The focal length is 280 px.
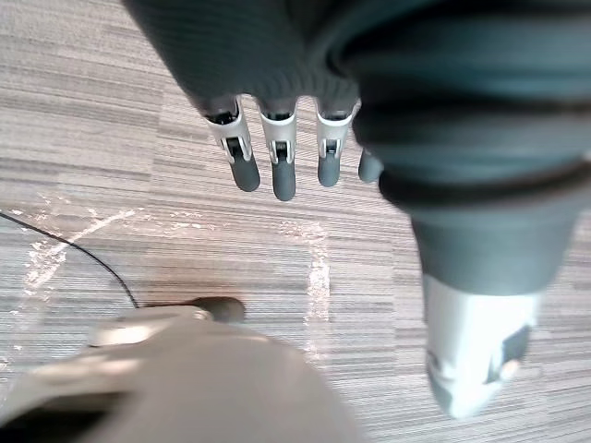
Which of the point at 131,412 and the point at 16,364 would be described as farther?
the point at 16,364

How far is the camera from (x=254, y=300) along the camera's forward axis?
1.747 ft

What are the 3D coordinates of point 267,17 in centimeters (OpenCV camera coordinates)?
(-0.7, -4.2, 5.6)

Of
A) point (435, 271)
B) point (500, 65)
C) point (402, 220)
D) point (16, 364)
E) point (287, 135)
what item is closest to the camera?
point (500, 65)

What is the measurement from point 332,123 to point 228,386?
0.562 feet

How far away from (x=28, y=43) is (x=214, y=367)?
0.614 m

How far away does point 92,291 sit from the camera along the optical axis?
45.6 cm

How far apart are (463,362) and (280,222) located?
0.498m

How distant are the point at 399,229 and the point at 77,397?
627 mm

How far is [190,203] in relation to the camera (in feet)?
1.609

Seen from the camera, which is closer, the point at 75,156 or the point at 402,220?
the point at 75,156

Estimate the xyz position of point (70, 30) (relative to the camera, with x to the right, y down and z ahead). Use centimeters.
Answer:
(-39.6, -33.7, 46.8)

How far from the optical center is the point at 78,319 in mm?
447

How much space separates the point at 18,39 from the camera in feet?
1.451

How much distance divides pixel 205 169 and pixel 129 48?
248 millimetres

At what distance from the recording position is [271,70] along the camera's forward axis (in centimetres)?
7.0

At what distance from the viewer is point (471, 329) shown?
66mm

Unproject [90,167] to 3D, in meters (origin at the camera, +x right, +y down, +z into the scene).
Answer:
(-0.348, -0.100, 0.455)

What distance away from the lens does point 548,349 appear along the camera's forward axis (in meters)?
0.771

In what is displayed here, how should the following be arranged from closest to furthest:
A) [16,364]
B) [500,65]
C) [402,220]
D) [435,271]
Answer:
[500,65], [435,271], [16,364], [402,220]

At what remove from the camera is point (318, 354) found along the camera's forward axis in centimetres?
56.2
